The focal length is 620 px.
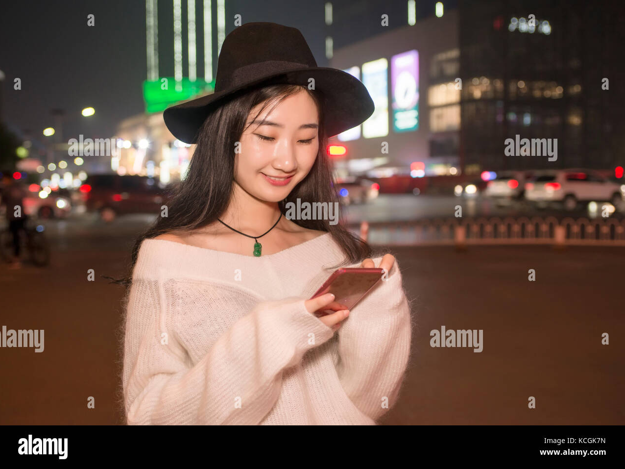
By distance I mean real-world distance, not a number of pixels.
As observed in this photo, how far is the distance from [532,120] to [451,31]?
33.2ft

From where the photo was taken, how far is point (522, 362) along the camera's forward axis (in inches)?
220

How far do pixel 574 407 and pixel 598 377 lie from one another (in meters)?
0.87

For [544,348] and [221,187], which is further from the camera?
[544,348]

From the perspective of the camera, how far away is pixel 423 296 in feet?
27.9

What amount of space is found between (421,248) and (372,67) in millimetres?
48393

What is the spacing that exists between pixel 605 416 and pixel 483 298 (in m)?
4.16

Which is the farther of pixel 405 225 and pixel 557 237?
pixel 405 225

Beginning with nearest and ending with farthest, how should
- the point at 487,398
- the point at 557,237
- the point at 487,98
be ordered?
the point at 487,398 < the point at 557,237 < the point at 487,98

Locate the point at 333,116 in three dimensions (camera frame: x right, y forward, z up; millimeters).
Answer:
(76, 2283, 430)

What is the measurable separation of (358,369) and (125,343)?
68cm

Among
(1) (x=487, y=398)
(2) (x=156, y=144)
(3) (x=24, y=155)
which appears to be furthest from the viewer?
(2) (x=156, y=144)

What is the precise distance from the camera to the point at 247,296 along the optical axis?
6.10 feet

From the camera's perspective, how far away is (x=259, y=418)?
1603mm

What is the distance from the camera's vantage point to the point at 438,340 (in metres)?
6.28

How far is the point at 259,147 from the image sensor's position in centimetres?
187

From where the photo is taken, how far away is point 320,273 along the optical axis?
80.7 inches

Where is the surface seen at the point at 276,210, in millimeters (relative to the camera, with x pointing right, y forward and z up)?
(-130, 2225, 84)

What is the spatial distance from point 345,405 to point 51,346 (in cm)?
514

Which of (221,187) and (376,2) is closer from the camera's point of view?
(221,187)

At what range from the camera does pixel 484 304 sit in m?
8.04

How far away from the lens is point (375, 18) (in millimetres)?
63037
